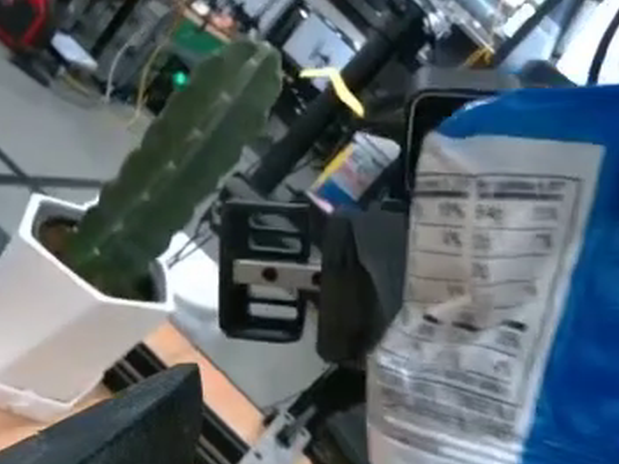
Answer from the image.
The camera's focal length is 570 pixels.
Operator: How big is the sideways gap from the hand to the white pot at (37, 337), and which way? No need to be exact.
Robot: Left: 254 mm.
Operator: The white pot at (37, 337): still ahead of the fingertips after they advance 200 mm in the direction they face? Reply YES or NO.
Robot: YES.
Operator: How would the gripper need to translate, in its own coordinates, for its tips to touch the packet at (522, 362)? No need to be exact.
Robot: Right: 14 mm / up: 19 mm / back: 23 mm.
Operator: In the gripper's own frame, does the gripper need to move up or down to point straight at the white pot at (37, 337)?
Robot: Down.
